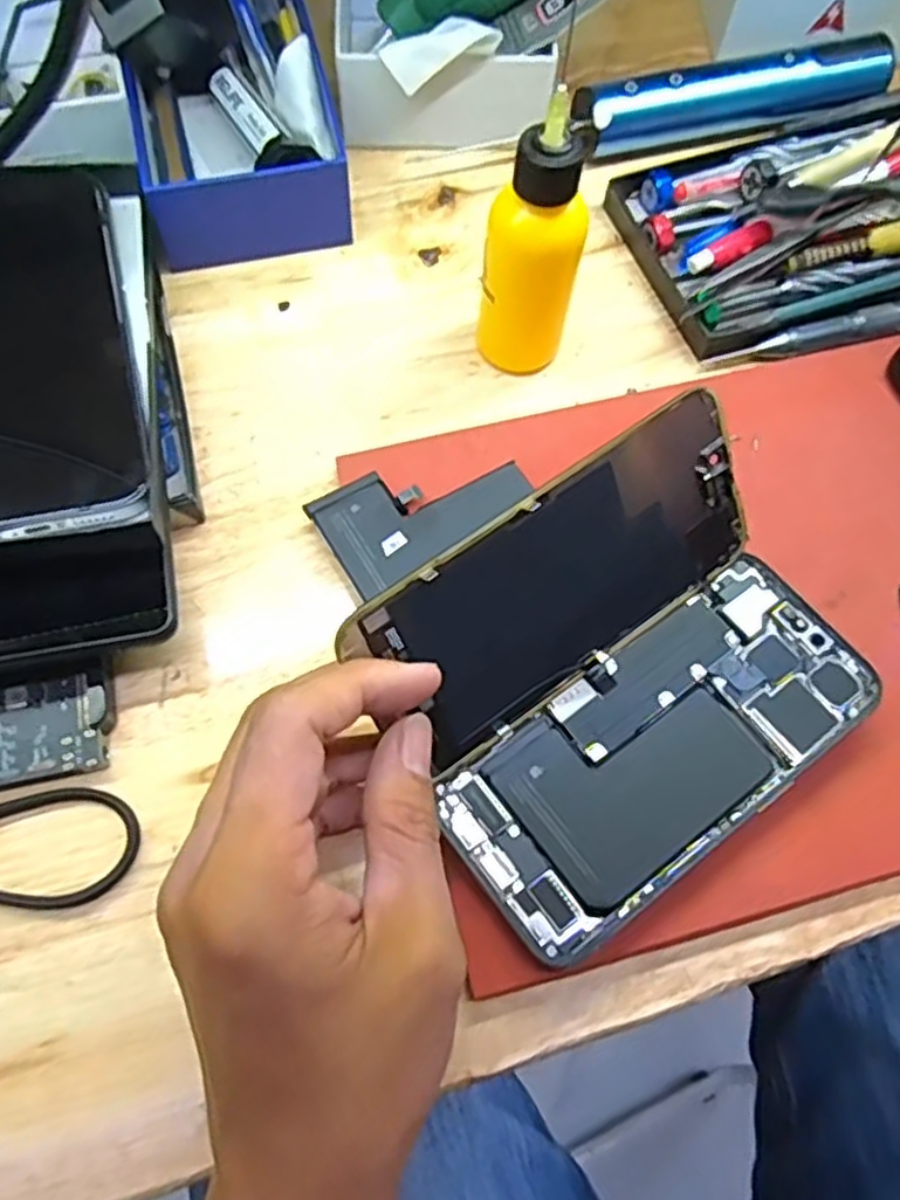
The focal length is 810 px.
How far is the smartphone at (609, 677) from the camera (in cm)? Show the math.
Edge pixels: (445, 841), (806, 601)
Actual size across the view ≈ 13.0 cm
Apparent size = √((806 − 445)² + (841 − 601)²) = 433 px
Distance = focal length × actual size ÷ apparent size = 810 × 13.0 ÷ 433 = 24.3 cm
